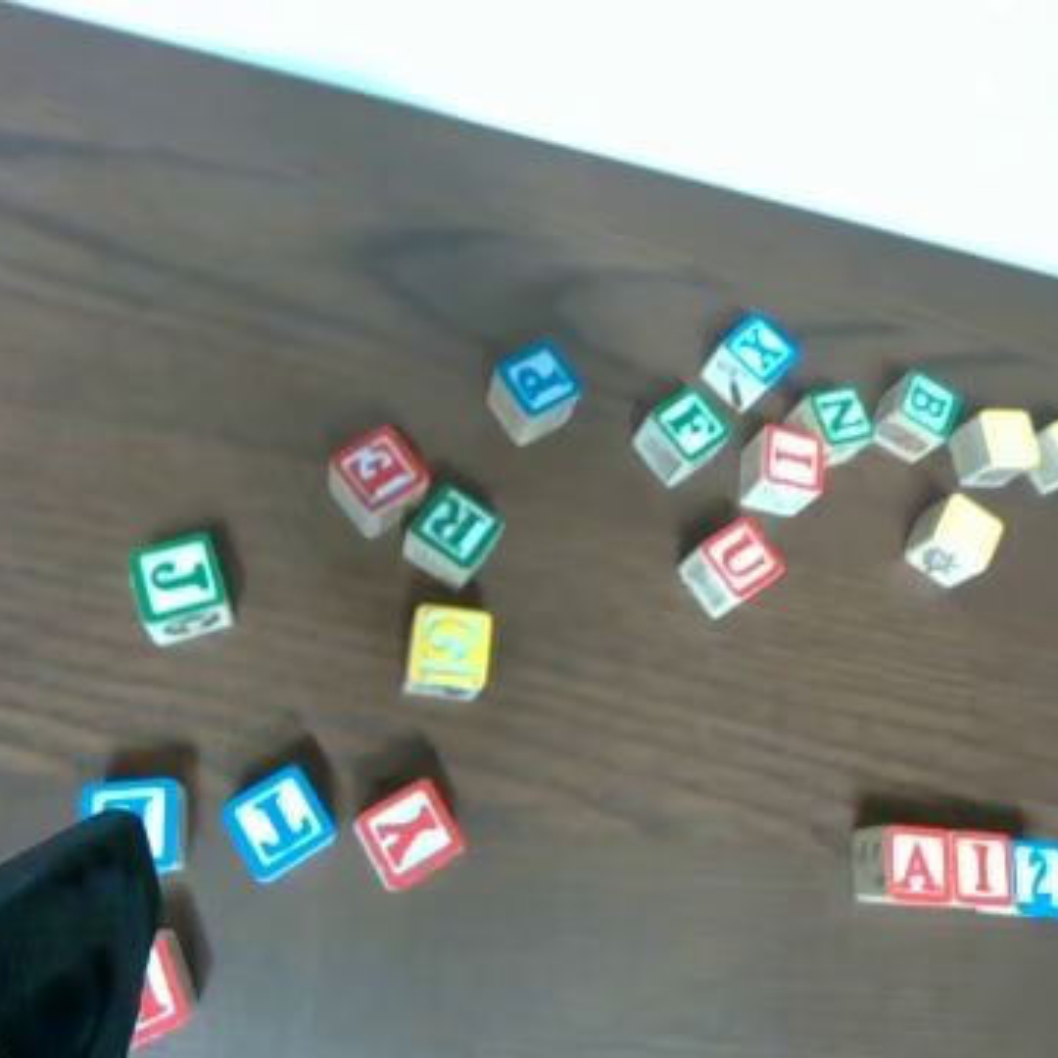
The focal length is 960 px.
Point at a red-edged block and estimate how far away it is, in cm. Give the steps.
Position in the image: (915, 856)
Edge pixels: (918, 827), (918, 903)
Size in the image = 903 - 827 = 76 px
Actual size ~ 3.0 cm
Depth = focal length * actual size / size in the image = 960 * 3.0 / 76 = 37.9 cm
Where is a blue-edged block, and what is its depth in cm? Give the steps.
Position in the image: (277, 818)
Edge pixels: (255, 785), (302, 863)
Size in the image = sqrt((302 - 255)**2 + (863 - 785)**2) = 91 px
Actual size ~ 3.2 cm
Depth = focal length * actual size / size in the image = 960 * 3.2 / 91 = 33.8 cm
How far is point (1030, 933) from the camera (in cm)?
43.0
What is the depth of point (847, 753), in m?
0.437
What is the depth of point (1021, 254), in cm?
57.0
